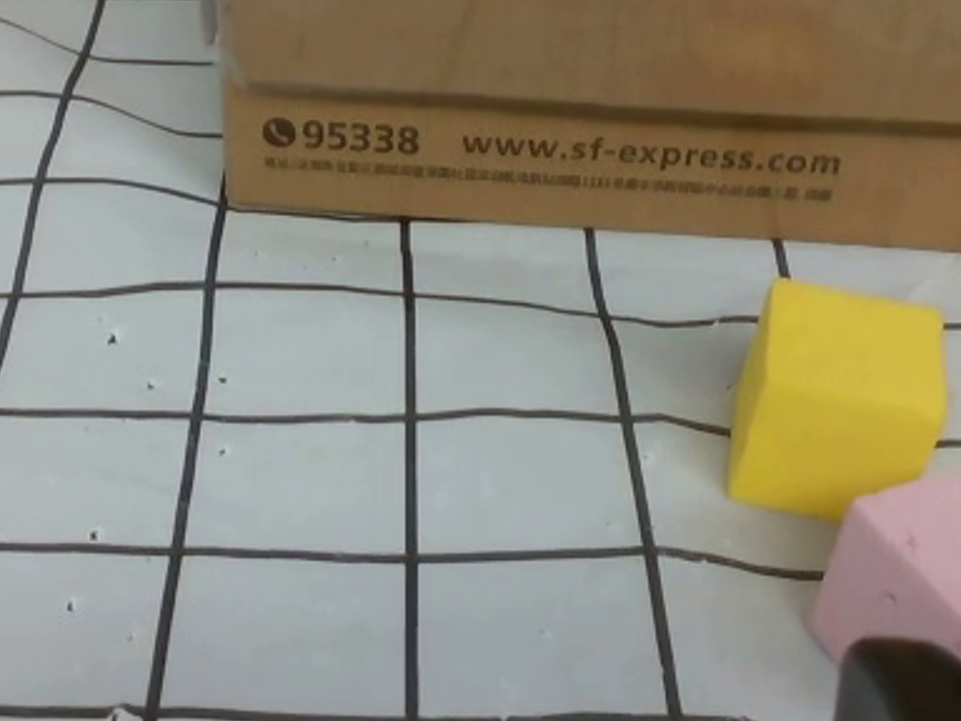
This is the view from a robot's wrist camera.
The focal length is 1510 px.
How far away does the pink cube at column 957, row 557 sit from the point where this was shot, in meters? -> It's 0.271 m away.
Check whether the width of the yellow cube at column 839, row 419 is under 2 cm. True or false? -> False.
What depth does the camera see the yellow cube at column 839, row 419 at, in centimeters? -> The camera is 30.6 cm from the yellow cube at column 839, row 419.
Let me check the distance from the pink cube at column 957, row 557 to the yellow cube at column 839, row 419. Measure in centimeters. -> Estimated: 4.3 cm.
